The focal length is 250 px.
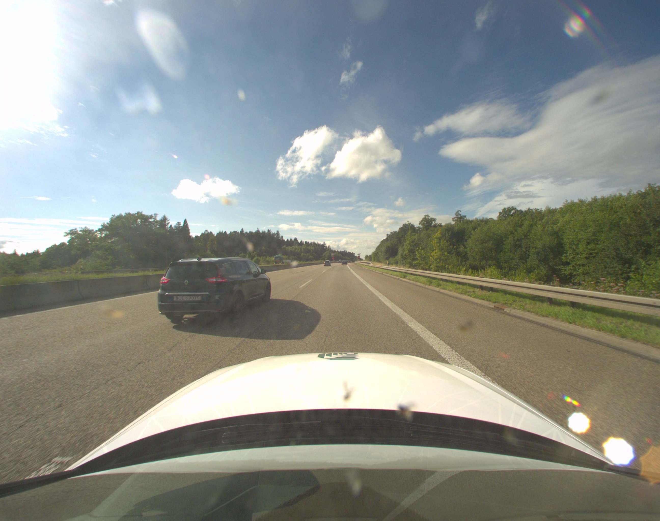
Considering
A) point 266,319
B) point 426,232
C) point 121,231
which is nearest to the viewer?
point 266,319

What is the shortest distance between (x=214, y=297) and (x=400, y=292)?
8160 mm

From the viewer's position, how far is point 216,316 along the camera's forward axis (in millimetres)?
5392

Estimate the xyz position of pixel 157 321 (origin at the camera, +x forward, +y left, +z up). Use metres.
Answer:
(4.13, 2.96, -1.04)

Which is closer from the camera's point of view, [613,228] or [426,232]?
[613,228]

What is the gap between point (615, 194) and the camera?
4629 cm

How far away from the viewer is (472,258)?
45800mm

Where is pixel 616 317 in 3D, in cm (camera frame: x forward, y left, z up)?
(528, -604, -123)

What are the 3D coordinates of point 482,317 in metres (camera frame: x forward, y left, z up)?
(6.36, -3.81, -1.49)

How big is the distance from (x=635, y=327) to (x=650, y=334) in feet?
1.61

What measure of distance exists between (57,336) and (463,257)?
53.9 m

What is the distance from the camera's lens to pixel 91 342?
165 inches

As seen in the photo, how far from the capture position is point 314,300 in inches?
366

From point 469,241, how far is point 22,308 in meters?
58.1

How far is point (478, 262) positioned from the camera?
44501 millimetres

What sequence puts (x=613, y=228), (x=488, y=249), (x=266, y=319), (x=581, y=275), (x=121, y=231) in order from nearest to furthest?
(x=266, y=319) < (x=613, y=228) < (x=581, y=275) < (x=488, y=249) < (x=121, y=231)

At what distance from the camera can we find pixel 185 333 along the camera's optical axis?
14.6 ft

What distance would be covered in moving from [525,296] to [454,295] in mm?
2676

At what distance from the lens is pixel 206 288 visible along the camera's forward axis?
466cm

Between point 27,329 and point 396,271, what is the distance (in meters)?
23.7

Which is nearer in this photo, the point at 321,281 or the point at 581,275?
the point at 321,281

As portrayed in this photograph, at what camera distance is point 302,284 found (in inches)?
605

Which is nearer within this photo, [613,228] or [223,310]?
[223,310]
